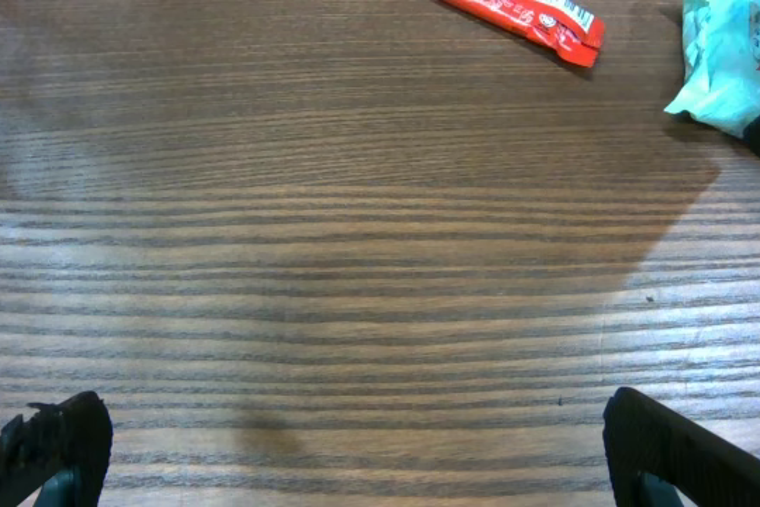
fingertip-to-red wrapper at (553, 21) lateral offset (m) = 0.084 right
Hand cam up/down from the tool axis for the packet at (750, 37) = up
the red wrapper at (553, 21) ahead of fingertips along the gripper's pointing direction (m) = 0.160
the packet at (750, 37) approach depth from fingertips (m) = 0.144
the packet at (750, 37) lateral side vs the fingertips = right
required vertical TCP shift to the red wrapper at (553, 21), wrist frame (m) = 0.076 up
